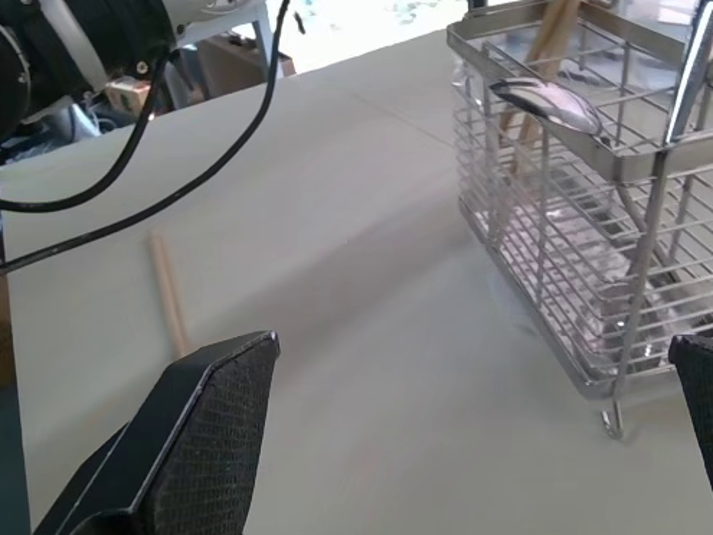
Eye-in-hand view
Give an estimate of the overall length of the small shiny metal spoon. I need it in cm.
about 4.0 cm
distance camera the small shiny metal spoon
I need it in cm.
about 21.1 cm
